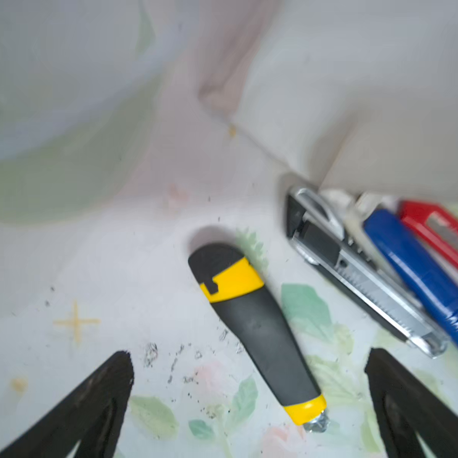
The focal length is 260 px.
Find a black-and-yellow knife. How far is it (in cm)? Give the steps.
Position in the image: (243, 302)
Endpoints: (203, 245), (327, 422)
Apparent size = √((327 − 203)² + (422 − 245)²) = 216 px
True size ≈ 15.4 cm
Depth = focal length × true size / apparent size = 260 × 15.4 / 216 = 18.5 cm
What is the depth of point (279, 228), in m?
0.188
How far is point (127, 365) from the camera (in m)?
0.093
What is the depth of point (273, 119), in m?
0.182
